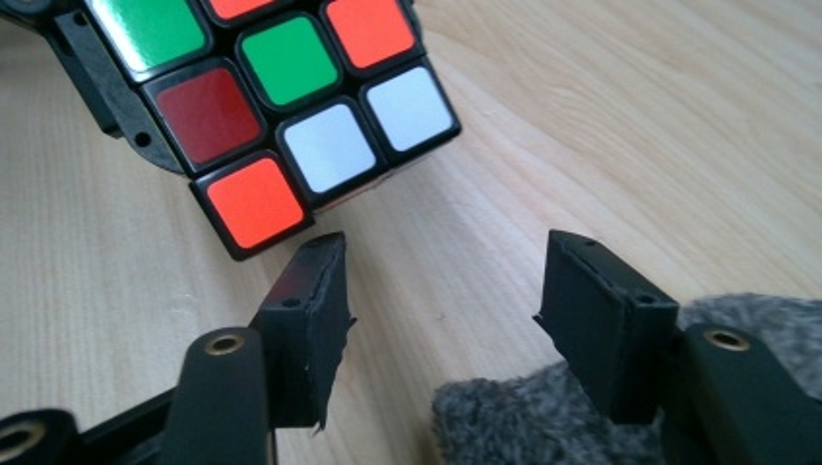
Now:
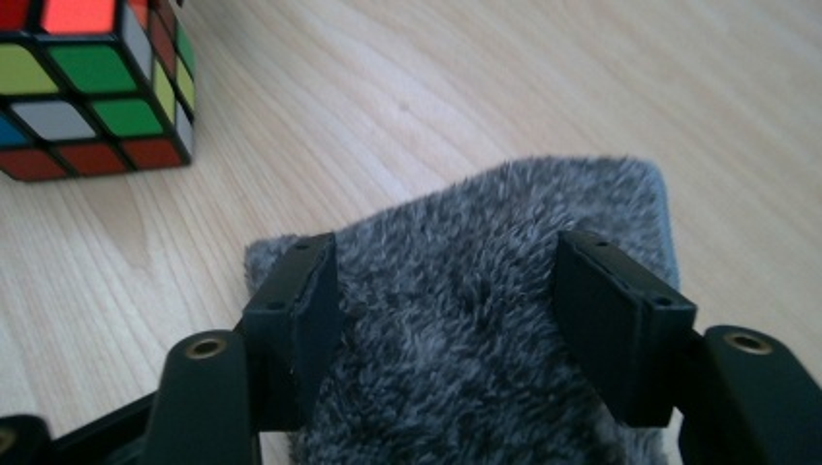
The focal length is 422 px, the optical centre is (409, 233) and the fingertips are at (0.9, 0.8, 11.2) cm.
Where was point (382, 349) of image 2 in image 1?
out of view
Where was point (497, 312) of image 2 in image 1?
out of view
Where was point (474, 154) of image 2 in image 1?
[676, 293]
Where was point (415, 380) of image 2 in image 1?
out of view
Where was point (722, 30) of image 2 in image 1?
out of view
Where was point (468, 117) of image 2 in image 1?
[667, 253]
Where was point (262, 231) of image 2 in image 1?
[462, 358]
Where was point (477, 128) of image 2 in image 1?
[679, 266]
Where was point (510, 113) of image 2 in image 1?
[712, 251]
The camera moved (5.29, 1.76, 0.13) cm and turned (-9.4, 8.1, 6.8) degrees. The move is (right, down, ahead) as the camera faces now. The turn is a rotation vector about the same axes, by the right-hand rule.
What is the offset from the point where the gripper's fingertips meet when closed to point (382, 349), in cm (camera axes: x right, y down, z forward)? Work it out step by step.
Same point in image 1: out of view, so can't triangulate
Depth ≈ 10.4 cm
Right of the camera = (x - centre x) × depth / focal length = (382 - 409) × 10.4 / 422 = -0.7 cm
Down from the camera = (y - centre y) × depth / focal length = (349 - 233) × 10.4 / 422 = 2.9 cm
Offset = (right, down, depth) - fingertips = (-0.7, 2.9, 10.4) - (0.9, 0.8, 11.2) = (-1.6, 2.1, -0.8) cm
Is that point where the fingertips would close? maybe
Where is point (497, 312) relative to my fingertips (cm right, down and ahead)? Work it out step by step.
Same point in image 1: out of view, so can't triangulate
Depth ≈ 10.7 cm
Right of the camera = (x - centre x) × depth / focal length = (497 - 409) × 10.7 / 422 = 2.2 cm
Down from the camera = (y - centre y) × depth / focal length = (312 - 233) × 10.7 / 422 = 2.0 cm
Offset = (right, down, depth) - fingertips = (2.2, 2.0, 10.7) - (0.9, 0.8, 11.2) = (1.3, 1.2, -0.5) cm
Is that point where the fingertips would close? yes
